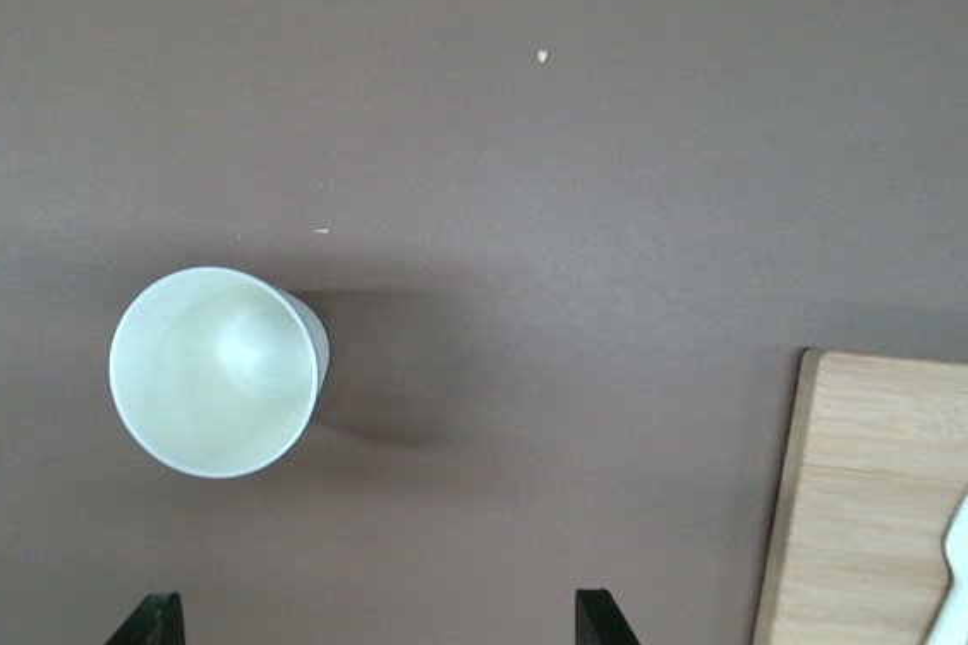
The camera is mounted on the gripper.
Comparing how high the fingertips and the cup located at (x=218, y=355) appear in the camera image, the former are lower.
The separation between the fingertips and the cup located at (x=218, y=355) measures 18.4cm.
